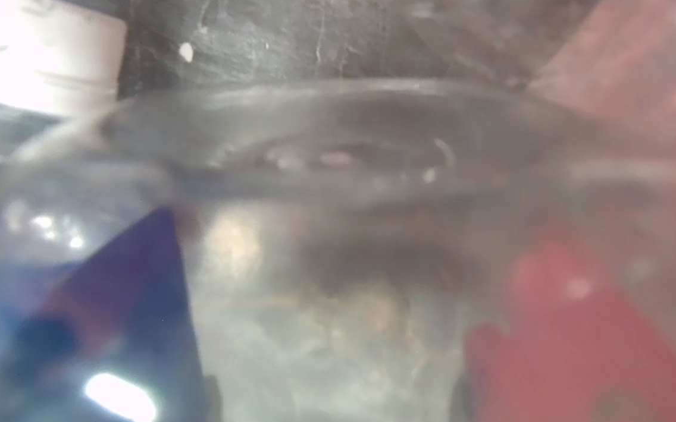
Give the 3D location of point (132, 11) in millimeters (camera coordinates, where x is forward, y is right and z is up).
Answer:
(112, -60, 55)

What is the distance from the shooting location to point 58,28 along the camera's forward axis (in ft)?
0.25

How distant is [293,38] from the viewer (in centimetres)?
11.3

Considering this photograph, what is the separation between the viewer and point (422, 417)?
77 mm

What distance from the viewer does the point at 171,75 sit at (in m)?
0.12

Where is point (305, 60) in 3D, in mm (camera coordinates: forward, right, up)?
(115, -10, 42)

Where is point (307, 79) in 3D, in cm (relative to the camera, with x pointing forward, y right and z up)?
(11.7, -0.9, 3.7)

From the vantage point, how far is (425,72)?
116 mm

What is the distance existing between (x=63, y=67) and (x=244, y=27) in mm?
50

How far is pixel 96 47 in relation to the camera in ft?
0.27

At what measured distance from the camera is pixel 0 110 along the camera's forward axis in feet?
0.26

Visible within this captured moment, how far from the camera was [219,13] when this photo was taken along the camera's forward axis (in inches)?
4.40

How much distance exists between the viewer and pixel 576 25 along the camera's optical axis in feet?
0.37

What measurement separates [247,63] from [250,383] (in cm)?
8.2
